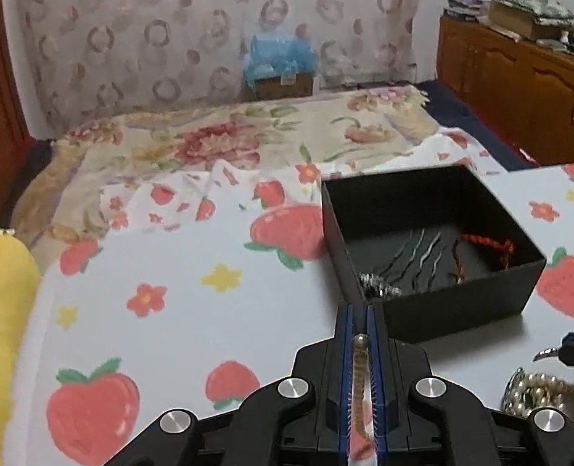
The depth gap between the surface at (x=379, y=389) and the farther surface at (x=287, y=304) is 20 cm.
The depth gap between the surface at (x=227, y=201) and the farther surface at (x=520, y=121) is 74 cm.
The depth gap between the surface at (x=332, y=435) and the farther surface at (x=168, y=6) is 157 cm.
